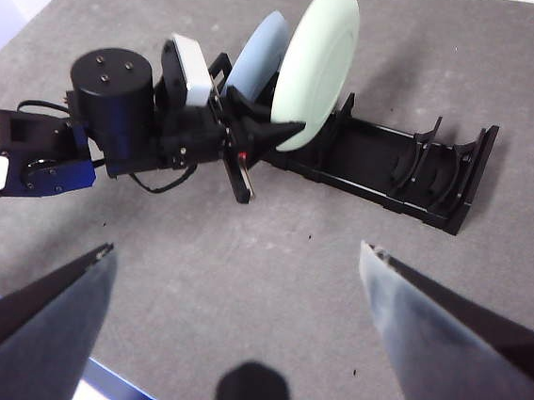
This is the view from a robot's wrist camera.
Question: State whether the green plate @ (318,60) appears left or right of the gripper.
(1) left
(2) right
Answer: 2

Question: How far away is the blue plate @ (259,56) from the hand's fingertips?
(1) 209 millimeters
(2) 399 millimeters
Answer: 2

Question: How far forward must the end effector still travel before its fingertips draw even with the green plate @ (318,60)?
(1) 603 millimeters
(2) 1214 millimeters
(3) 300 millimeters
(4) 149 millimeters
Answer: 3

